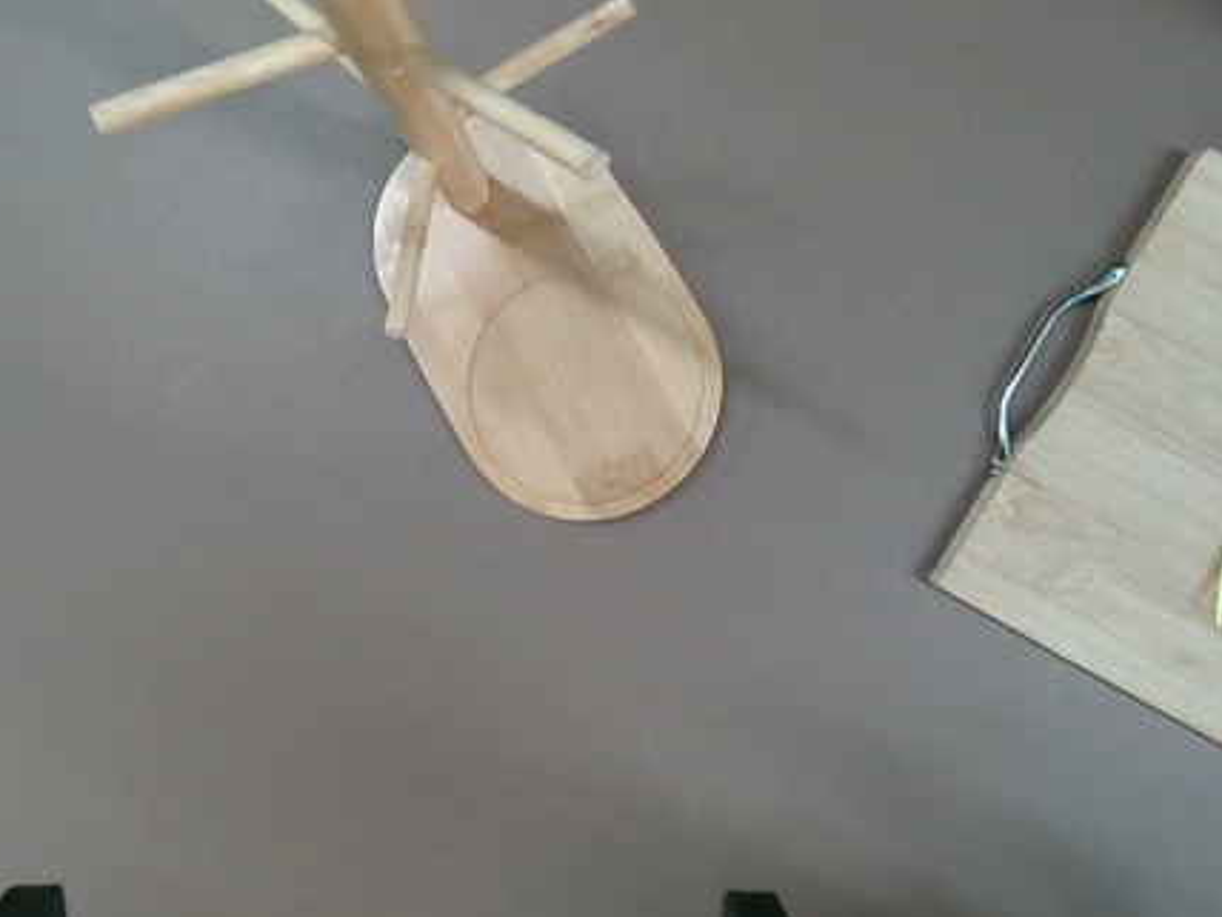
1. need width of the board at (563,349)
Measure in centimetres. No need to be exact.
13
